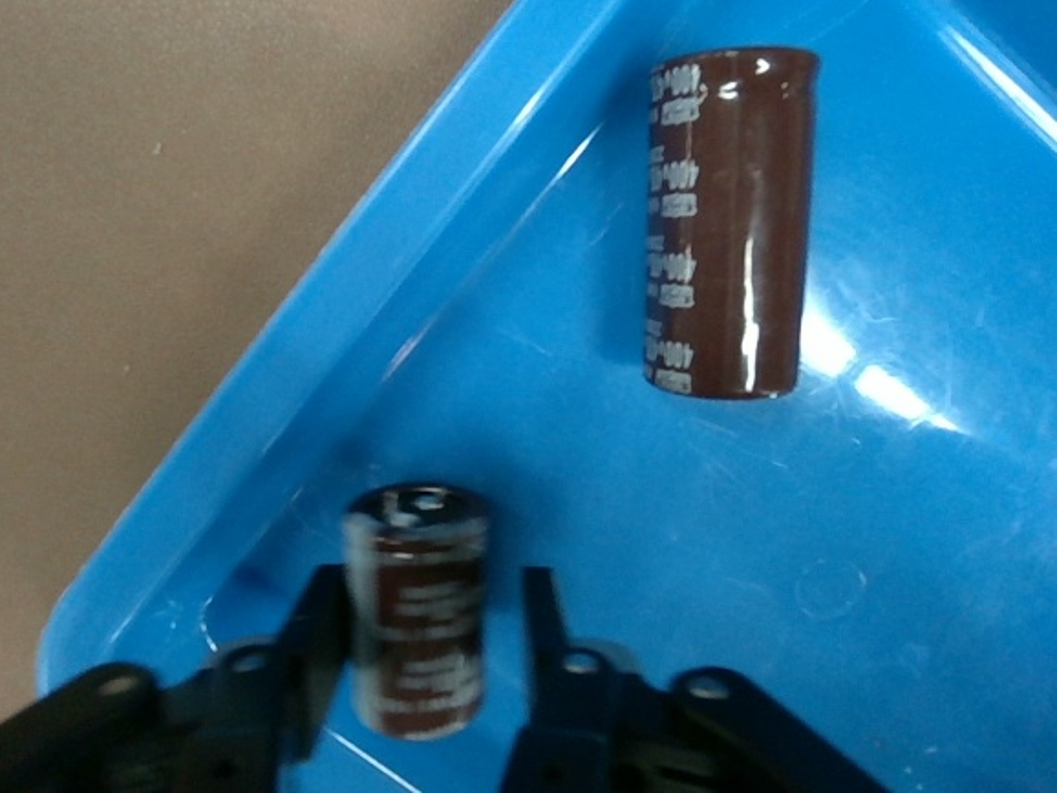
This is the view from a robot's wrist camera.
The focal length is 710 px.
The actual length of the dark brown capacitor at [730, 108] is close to 6.0 centimeters.
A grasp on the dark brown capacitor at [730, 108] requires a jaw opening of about 2.7 centimeters.
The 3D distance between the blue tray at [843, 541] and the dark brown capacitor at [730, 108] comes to 10.6 centimeters.
